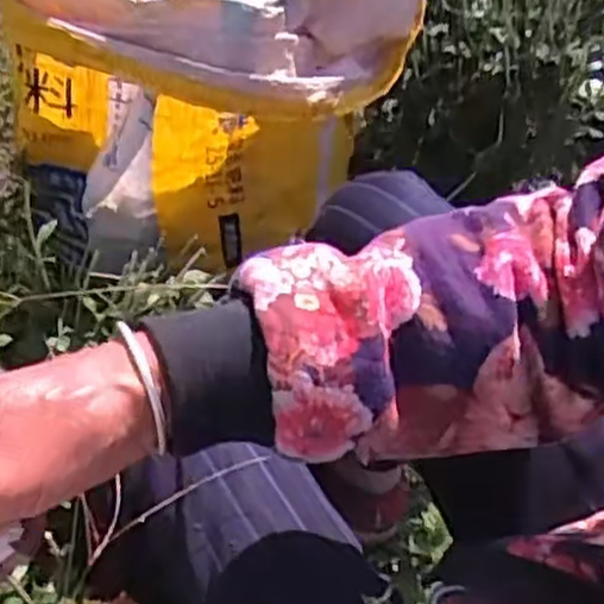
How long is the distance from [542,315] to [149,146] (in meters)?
0.463

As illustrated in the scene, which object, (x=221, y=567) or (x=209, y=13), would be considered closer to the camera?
(x=221, y=567)

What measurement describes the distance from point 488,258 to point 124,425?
167 millimetres

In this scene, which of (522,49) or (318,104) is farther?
(522,49)

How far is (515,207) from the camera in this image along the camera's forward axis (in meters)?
0.402

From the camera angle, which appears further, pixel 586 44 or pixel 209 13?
pixel 586 44

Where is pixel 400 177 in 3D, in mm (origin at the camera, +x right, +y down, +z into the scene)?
(72, -92, 640)

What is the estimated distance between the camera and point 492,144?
915 millimetres

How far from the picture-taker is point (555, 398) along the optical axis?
1.240 feet

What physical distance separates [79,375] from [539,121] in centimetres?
72.0

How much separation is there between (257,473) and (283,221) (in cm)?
44.9

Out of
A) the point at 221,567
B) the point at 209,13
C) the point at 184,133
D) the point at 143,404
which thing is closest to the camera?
the point at 143,404

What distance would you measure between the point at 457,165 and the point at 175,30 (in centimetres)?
40.2

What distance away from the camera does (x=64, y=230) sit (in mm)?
891

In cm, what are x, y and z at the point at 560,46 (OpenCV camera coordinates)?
(24.7, -24.4, 83.8)

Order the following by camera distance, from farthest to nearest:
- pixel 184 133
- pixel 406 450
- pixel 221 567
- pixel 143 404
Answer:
pixel 184 133
pixel 221 567
pixel 406 450
pixel 143 404

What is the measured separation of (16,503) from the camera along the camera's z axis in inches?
12.15

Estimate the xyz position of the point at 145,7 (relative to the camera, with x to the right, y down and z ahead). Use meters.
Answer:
(-0.119, -0.223, 0.641)

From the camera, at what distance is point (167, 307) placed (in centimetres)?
63.6

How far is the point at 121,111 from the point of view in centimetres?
77.7

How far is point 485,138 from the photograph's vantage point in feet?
3.006

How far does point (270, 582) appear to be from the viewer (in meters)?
0.459

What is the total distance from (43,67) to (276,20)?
0.223 metres
